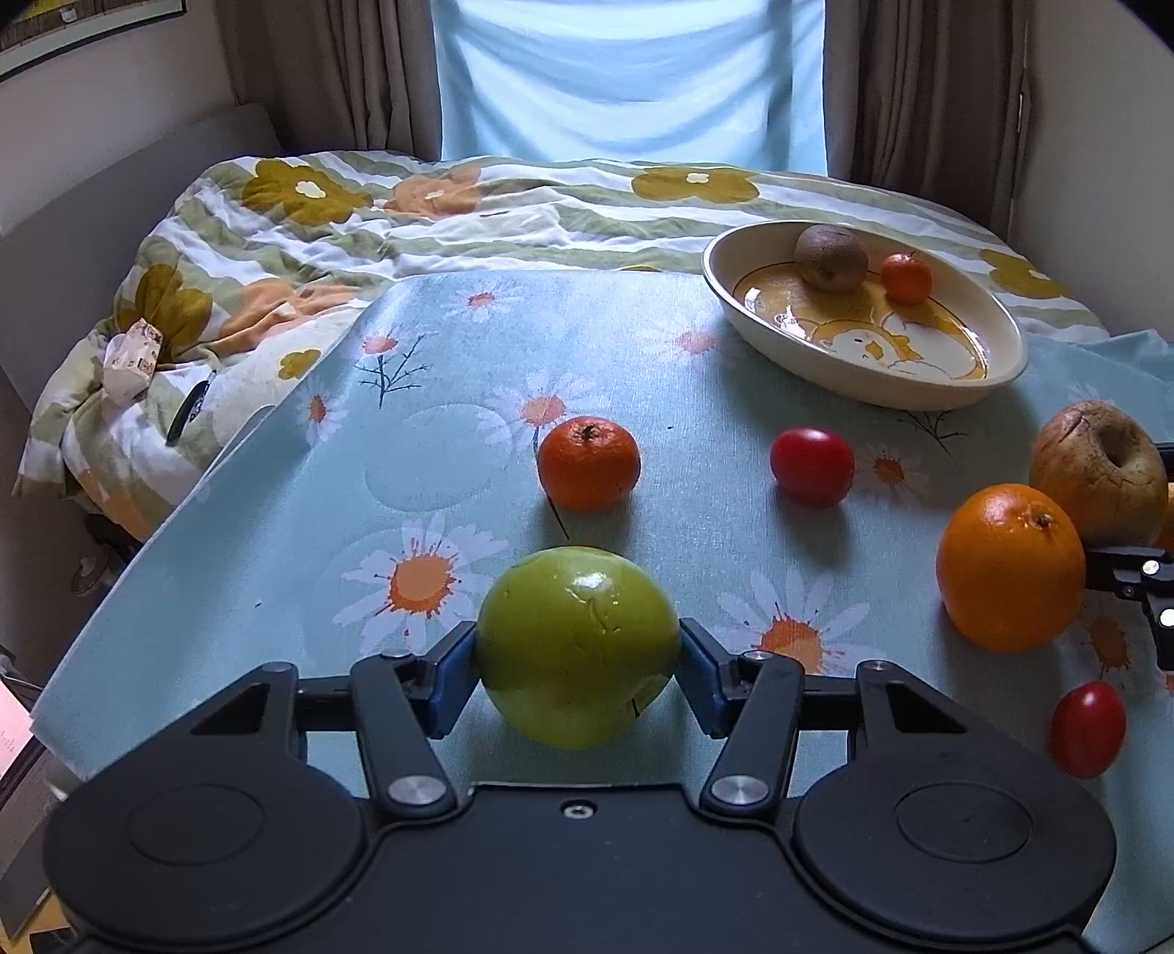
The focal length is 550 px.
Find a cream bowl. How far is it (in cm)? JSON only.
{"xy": [837, 359], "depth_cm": 20.9}
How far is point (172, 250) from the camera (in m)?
0.750
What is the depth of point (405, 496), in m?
0.225
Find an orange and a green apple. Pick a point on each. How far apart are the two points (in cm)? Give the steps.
Orange: pixel (1009, 551), depth ≈ 13.0 cm
Green apple: pixel (577, 630), depth ≈ 11.7 cm
Offset across the image ≈ 13.4 cm
Depth offset = 13.0 − 11.7 = 1.3 cm
Total distance = √(offset across the image² + depth offset²) = √(13.4² + 1.3²) = 13.5 cm
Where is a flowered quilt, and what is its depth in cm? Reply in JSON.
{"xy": [266, 260], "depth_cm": 84.8}
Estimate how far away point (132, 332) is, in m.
0.673
